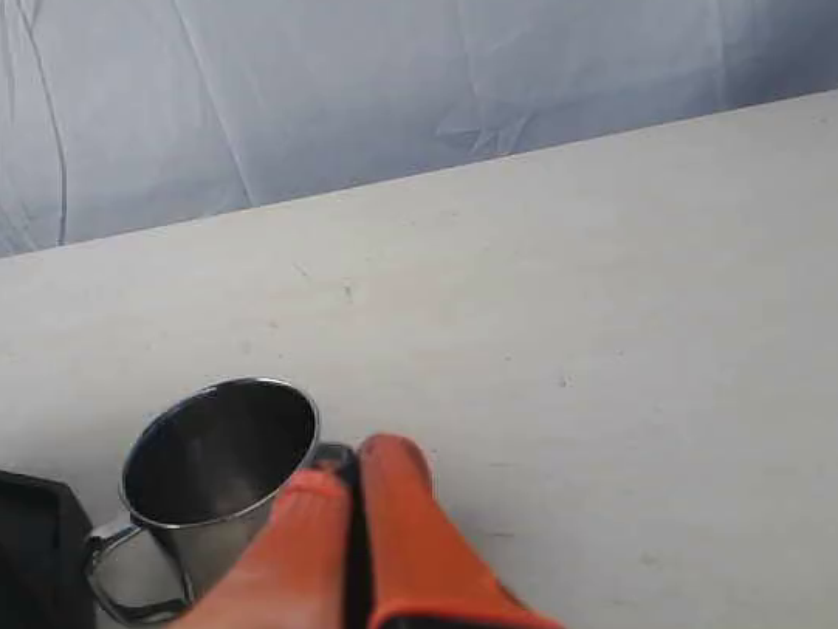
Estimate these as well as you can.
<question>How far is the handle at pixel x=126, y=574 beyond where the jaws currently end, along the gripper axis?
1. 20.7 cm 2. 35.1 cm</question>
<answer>1. 20.7 cm</answer>
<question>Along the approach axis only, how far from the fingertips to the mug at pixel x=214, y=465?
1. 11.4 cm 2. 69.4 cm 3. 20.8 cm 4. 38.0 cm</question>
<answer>3. 20.8 cm</answer>
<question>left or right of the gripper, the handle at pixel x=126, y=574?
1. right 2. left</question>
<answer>2. left</answer>
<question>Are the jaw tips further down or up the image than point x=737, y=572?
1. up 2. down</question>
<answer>1. up</answer>
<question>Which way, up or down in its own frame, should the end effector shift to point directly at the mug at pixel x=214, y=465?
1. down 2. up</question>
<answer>1. down</answer>
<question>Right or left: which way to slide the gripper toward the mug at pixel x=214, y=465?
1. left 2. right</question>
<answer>1. left</answer>
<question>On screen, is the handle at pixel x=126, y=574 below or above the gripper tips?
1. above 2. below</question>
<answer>2. below</answer>
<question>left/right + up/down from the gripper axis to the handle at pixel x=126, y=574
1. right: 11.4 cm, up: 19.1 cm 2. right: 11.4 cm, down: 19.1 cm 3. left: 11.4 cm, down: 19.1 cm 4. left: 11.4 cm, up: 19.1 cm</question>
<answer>3. left: 11.4 cm, down: 19.1 cm</answer>
